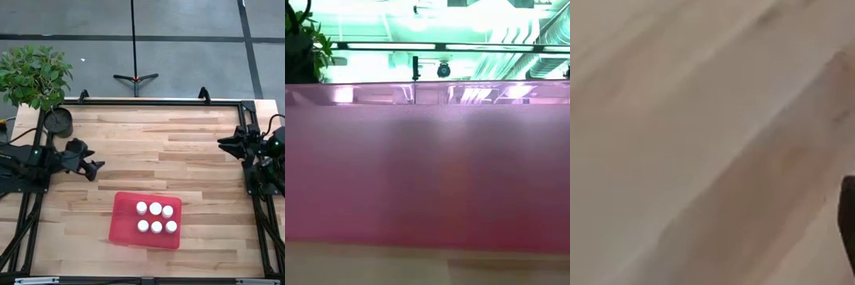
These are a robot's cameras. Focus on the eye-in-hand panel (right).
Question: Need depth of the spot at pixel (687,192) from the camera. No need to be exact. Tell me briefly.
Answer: Somewhere near 250 millimetres.

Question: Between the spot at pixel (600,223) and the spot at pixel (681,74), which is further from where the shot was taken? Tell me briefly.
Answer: Farther: the spot at pixel (681,74)

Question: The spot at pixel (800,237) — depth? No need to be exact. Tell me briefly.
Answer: Roughly 266 millimetres.

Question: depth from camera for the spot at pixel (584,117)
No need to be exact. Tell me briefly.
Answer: Around 244 millimetres.

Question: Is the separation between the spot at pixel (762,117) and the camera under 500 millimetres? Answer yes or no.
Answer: Yes.

